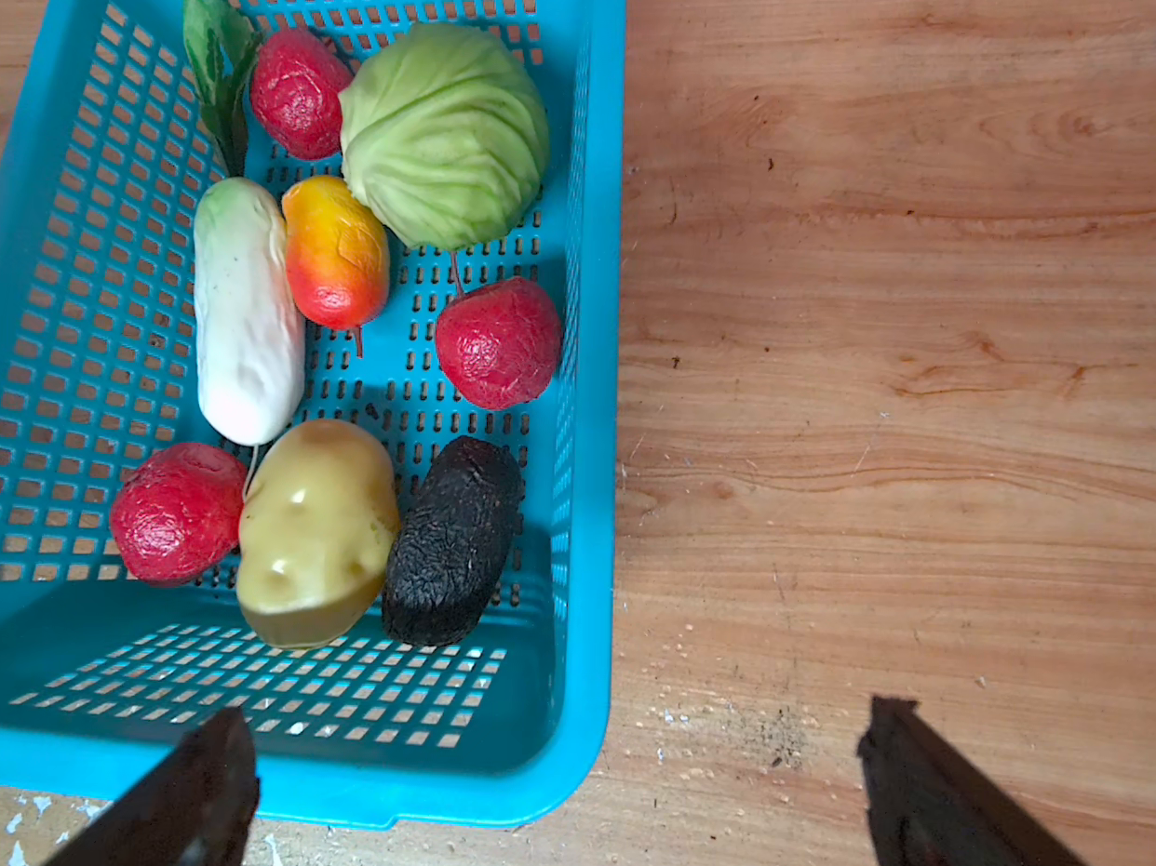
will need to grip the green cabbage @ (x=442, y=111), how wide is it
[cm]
9.3 centimeters or so.
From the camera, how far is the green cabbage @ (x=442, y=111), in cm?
Somewhere near 26.9 centimeters.
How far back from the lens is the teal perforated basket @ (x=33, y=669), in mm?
Around 244 millimeters.
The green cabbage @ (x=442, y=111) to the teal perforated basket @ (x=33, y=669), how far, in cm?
~26.6 centimeters
